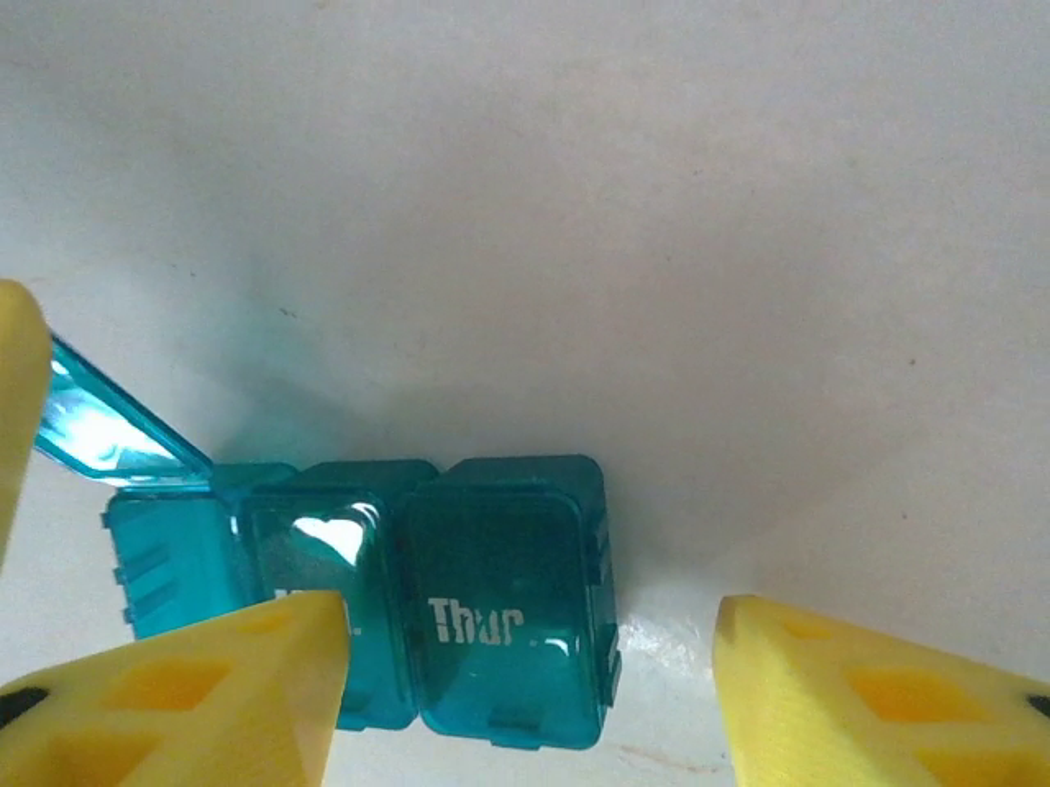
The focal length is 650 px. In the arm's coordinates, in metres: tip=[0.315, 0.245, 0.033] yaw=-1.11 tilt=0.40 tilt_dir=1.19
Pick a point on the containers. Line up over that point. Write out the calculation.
Containers: pixel (493, 615)
Going straight down, the gripper lands at: (533, 619)
Offset right in the picture ~ -0.006 m
Offset up in the picture ~ -0.001 m
Picture right, in the arm's axes = (cos(yaw), sin(yaw)) = (cos(-1.11), sin(-1.11)) = (0.445, -0.896)
Picture up, in the arm's axes = (-sin(yaw), cos(yaw)) = (0.896, 0.445)
Move = offset right * picture right + offset up * picture up = -0.006 * (0.445, -0.896) + (-0.001) * (0.896, 0.445) = (-0.004, 0.005) m
Target = tip + move = (0.315, 0.245) + (-0.004, 0.005) = (0.311, 0.250) m
Length of the move = sqrt((-0.004)**2 + 0.005**2) = 0.006 m
Lined up already (within 0.02 m)? 0.006 < 0.02, so yes
